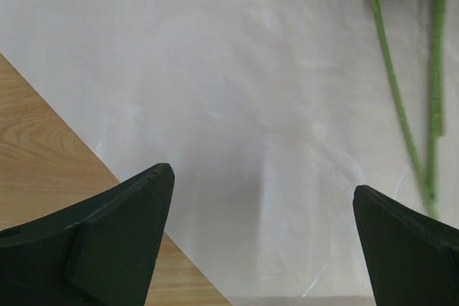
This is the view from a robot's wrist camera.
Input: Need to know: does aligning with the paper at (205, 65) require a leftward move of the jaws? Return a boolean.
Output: True
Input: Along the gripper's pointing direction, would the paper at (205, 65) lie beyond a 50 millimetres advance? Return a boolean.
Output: True
